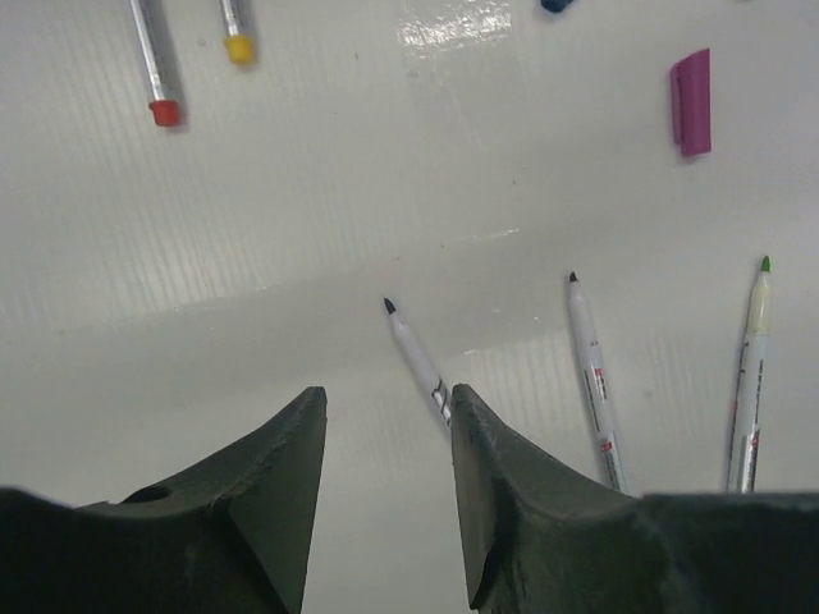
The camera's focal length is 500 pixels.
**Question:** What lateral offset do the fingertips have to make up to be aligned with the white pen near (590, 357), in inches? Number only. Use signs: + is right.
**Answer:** 3.4

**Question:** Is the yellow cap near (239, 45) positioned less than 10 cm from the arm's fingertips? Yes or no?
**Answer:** no

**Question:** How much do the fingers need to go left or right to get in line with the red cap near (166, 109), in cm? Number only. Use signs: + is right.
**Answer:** -8.7

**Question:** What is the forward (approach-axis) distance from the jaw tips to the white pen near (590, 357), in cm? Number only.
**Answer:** 5.2

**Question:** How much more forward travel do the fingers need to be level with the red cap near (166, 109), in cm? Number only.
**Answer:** 10.5

